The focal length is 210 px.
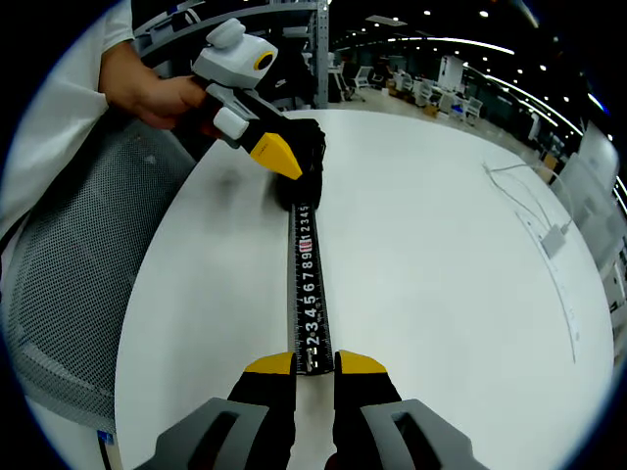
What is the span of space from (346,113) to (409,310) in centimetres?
52.0

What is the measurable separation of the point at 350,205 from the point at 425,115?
3.835m

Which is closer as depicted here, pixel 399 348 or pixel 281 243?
pixel 399 348

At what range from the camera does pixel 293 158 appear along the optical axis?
0.169m

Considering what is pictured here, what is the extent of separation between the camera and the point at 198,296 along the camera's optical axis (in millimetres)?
158

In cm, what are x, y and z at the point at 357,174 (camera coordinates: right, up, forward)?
(5.6, 10.1, 26.8)

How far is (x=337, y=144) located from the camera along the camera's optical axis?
328 mm

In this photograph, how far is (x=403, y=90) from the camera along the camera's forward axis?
3086mm

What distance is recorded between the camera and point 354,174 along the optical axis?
0.267 m

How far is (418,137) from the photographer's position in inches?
15.23

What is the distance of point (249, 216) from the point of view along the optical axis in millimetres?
217

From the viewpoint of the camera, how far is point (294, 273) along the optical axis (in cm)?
16.1

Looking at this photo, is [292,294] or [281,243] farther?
[281,243]

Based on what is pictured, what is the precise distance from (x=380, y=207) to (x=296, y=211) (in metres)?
0.098

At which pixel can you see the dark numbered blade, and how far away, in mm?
(309, 295), 148 mm

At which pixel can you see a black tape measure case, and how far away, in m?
(306, 162), 0.185 m

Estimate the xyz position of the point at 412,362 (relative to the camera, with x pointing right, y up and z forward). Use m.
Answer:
(0.073, -0.087, 0.128)

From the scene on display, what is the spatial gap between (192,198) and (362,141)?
30.4 cm
